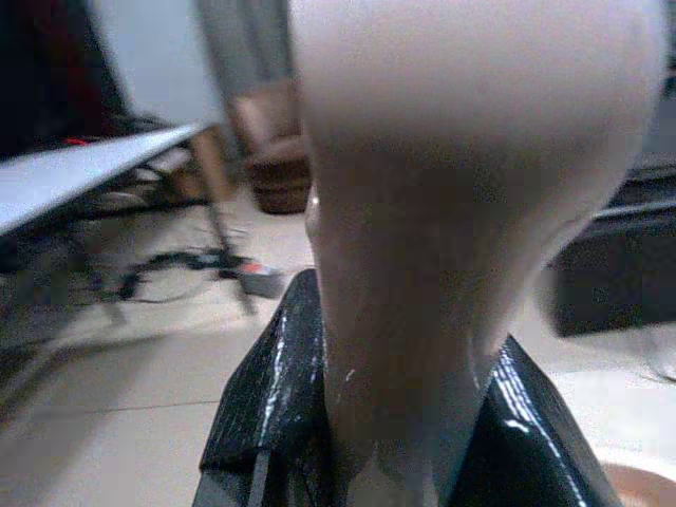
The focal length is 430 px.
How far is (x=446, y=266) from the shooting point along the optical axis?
5.1cm

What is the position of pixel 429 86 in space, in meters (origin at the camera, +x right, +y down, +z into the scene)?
(0.009, -0.017, 0.044)

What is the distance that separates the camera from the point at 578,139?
0.049m

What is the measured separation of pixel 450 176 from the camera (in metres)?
0.046

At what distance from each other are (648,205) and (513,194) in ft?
3.570

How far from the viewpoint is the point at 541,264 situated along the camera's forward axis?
6.5cm

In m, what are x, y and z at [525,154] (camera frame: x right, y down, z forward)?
(0.020, -0.011, 0.047)

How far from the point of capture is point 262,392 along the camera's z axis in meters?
0.060

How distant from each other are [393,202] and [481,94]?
14 mm

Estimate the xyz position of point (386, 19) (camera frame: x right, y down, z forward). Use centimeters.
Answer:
(0.5, -2.4, 4.4)

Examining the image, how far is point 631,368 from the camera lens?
0.914 metres

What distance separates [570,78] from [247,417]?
0.057 m

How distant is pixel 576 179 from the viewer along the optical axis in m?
0.052

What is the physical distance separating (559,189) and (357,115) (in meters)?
0.025

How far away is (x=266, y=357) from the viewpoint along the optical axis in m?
0.066

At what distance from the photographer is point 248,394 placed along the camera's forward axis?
0.061 metres

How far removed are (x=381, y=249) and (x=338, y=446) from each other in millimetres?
28

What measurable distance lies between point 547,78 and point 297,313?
0.154 ft
